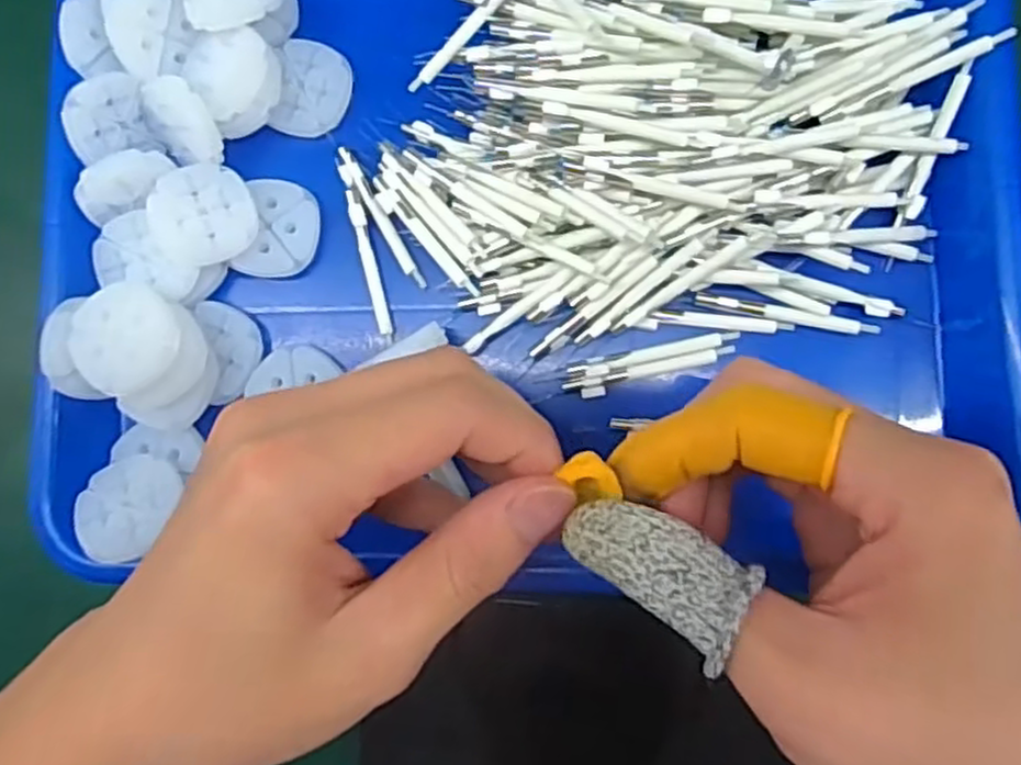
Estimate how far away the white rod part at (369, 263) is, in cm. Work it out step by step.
Opposite edges: (345, 163), (389, 341)
Real size: about 6.5 cm
Size in pixels = sqrt((389 - 345)^2 + (341 - 163)^2) = 183 px
Focal length: about 790 px
Depth = focal length * real size / size in pixels = 790 * 6.5 / 183 = 28.1 cm
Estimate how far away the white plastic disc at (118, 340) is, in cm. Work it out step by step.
Opposite edges: (125, 281), (125, 396)
Real size: about 3.8 cm
Size in pixels = 396 - 281 = 115 px
Depth = focal length * real size / size in pixels = 790 * 3.8 / 115 = 26.1 cm
